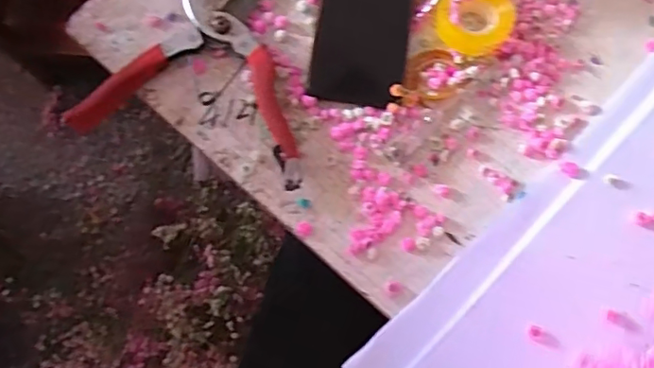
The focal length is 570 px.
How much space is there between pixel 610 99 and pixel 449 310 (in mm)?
216

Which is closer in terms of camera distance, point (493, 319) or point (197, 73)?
point (493, 319)

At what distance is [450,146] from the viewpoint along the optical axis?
1.441 ft

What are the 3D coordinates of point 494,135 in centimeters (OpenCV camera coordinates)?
(13.1, -3.8, 44.4)

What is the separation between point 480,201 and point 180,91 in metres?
0.245

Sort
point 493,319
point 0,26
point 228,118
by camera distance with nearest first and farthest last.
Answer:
point 493,319
point 228,118
point 0,26

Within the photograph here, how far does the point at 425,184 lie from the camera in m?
0.432

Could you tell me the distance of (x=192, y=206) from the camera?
0.978 metres

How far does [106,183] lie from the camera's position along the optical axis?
3.456ft

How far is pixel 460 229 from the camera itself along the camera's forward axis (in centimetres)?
42.4

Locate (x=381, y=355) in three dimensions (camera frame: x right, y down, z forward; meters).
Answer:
(0.038, 0.120, 0.405)

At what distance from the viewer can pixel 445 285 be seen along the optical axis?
411 millimetres

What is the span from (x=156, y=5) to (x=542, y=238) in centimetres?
35.4

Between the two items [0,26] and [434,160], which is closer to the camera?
[434,160]

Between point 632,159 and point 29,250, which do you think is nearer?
point 632,159

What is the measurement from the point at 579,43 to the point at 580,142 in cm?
9.1

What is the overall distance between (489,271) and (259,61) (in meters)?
0.233

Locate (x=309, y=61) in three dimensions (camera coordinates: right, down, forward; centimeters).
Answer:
(-1.4, -9.8, 45.3)

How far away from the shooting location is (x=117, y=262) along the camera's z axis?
1.019 metres

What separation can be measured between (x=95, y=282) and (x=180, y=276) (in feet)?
0.586

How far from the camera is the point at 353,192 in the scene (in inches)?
16.82

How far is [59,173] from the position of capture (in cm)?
106.5

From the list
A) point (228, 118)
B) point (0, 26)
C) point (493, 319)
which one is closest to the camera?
point (493, 319)
